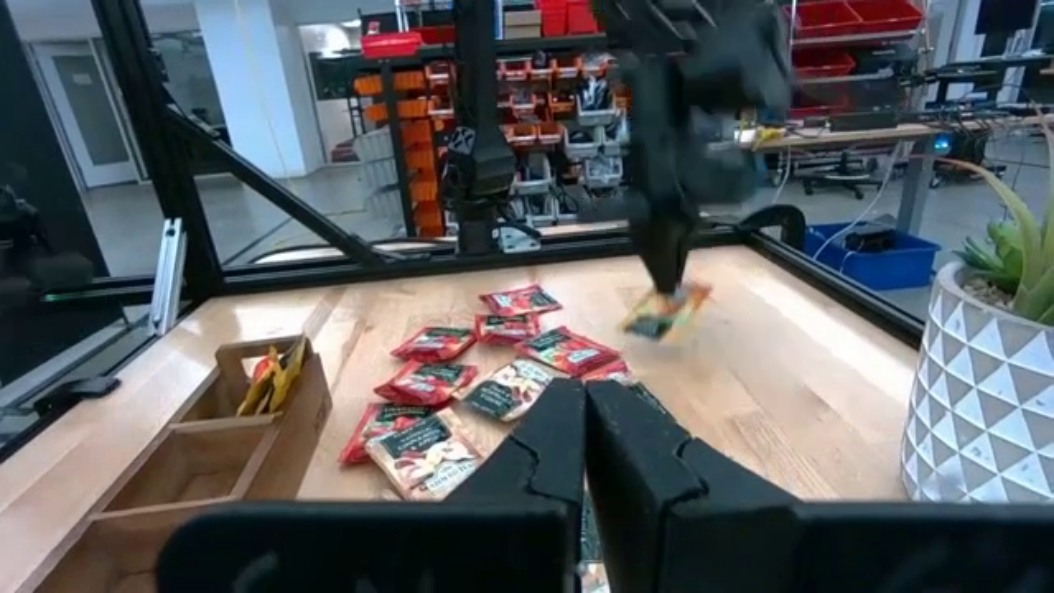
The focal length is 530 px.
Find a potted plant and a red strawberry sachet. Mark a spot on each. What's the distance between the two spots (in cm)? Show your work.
Potted plant: at (979, 430), depth: about 23.8 cm
Red strawberry sachet: at (425, 384), depth: about 43.0 cm
Offset in the image plane: about 28.7 cm
Depth offset = 43.0 - 23.8 = 19.2 cm
Total distance = sqrt(offset in the image plane^2 + depth offset^2) = sqrt(28.7^2 + 19.2^2) = 34.5 cm
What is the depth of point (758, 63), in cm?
38.6
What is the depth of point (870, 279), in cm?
239.6
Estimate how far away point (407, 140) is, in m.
2.49
